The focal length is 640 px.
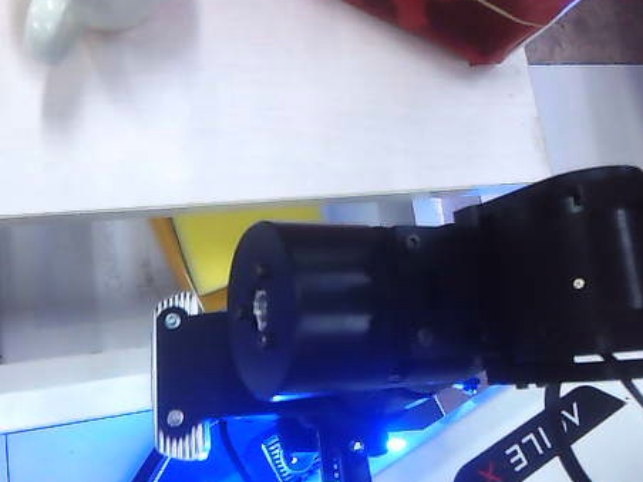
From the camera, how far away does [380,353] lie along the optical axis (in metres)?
0.21

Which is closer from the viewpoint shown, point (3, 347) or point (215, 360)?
point (215, 360)

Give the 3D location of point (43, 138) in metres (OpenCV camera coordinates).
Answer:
(-0.154, -0.057, 0.351)

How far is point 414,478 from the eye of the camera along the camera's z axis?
1.245 feet

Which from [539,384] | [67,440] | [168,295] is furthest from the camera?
[67,440]

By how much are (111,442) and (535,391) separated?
0.82 meters

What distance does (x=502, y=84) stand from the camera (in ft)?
1.52

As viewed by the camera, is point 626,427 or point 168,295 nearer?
point 626,427

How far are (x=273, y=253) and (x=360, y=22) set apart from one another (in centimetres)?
26.9

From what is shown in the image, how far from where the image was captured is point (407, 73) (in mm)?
438

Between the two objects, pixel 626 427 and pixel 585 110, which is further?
pixel 585 110

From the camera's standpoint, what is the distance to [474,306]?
0.22m

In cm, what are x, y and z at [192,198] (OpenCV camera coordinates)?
(-7.5, -2.5, 37.2)

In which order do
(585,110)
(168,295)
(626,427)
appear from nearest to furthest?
(626,427) → (168,295) → (585,110)

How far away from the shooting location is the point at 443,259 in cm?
21.8

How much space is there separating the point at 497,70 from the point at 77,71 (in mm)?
283

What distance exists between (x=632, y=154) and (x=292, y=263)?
148.6 cm

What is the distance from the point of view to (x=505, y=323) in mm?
217

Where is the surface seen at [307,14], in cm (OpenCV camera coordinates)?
(-0.9, -14.8, 42.1)

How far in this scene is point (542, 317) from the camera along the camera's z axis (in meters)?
0.20

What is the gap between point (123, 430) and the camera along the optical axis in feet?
3.47

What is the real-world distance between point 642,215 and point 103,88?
0.29 m

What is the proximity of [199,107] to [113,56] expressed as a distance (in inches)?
2.27
